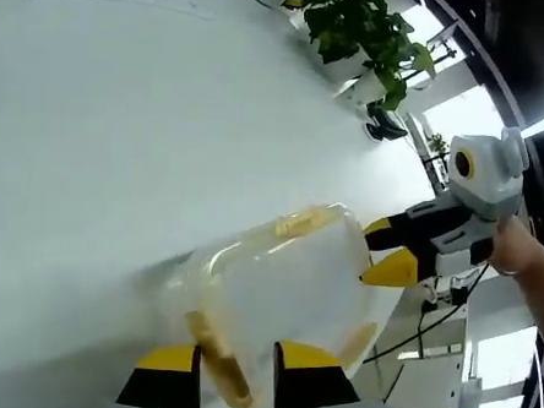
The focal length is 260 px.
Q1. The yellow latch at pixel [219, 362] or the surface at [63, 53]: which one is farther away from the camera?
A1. surface at [63, 53]

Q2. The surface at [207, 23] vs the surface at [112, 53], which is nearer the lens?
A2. surface at [112, 53]

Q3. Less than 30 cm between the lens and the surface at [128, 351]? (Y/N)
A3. Y

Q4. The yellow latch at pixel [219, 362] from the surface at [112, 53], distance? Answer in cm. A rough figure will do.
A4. 29

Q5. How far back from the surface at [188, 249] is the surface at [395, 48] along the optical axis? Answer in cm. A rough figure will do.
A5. 26

